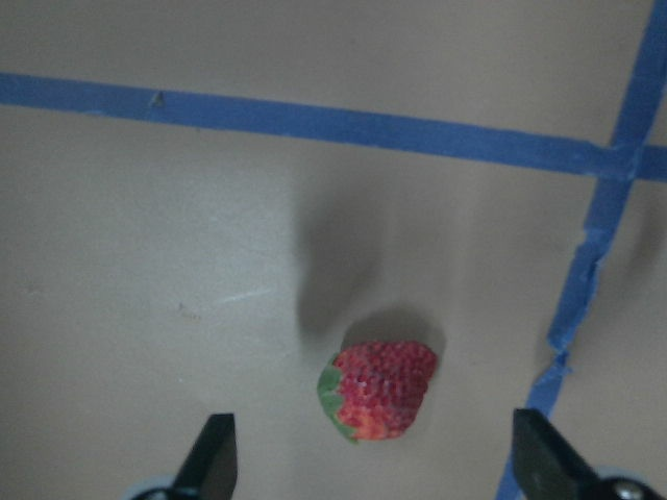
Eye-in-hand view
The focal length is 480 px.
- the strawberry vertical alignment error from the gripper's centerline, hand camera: up 19 mm
